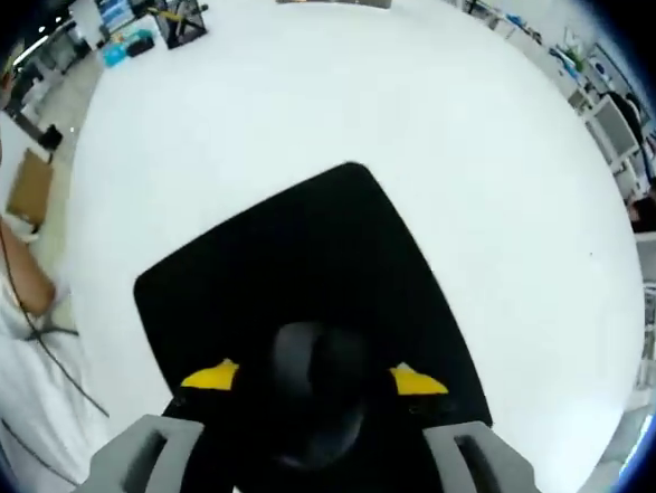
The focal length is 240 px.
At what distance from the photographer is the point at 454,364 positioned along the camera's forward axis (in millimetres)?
139

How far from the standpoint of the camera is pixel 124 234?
154mm

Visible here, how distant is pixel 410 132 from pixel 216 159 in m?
0.171

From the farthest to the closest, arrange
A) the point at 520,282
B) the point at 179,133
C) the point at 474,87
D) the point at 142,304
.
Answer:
the point at 474,87 → the point at 179,133 → the point at 520,282 → the point at 142,304

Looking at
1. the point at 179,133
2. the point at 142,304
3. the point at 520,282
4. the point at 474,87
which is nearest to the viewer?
the point at 142,304

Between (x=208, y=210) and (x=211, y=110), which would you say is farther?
(x=211, y=110)

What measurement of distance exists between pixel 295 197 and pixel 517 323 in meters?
0.216

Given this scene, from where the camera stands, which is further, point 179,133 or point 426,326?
point 179,133

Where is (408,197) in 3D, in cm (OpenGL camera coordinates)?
(6.1, 3.8, -17.1)

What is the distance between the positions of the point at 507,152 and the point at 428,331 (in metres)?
0.223

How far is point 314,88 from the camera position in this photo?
198 mm

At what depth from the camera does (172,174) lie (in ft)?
0.554

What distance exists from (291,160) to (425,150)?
116 millimetres

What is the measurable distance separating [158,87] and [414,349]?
413 mm

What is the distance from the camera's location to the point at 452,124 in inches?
7.78

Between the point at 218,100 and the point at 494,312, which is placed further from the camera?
the point at 218,100

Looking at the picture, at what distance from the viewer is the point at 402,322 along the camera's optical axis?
0.146 metres

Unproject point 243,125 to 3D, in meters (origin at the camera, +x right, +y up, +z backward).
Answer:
(-0.074, 0.109, -0.183)

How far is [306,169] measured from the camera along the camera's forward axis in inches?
6.80

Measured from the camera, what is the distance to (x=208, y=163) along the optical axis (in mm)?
172

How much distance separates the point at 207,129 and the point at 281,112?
0.071m

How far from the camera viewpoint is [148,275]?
0.145 metres

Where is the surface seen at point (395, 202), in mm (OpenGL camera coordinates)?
(50, 33, -170)
